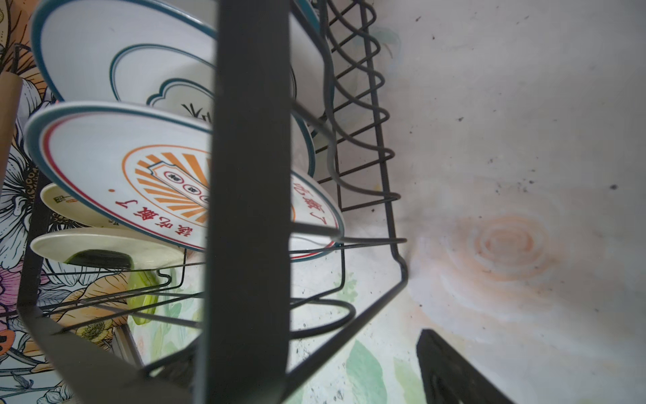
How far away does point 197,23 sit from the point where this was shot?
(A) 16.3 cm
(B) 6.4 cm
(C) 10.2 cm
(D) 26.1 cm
C
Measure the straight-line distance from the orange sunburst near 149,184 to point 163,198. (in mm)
20 mm
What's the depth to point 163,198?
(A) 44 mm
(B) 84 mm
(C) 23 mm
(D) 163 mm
D
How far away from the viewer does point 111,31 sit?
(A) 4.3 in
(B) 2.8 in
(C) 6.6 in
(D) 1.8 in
A
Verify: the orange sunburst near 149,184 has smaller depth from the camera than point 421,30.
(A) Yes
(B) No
A
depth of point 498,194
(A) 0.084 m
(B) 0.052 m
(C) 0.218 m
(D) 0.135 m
D
